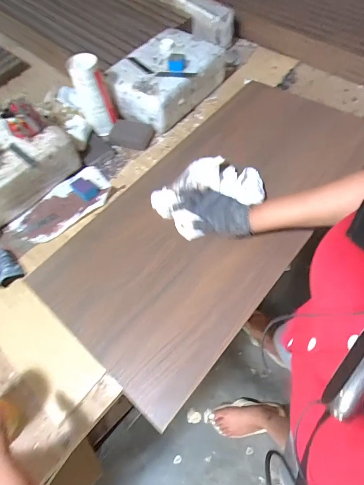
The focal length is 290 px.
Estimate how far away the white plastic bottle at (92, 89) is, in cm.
69.4
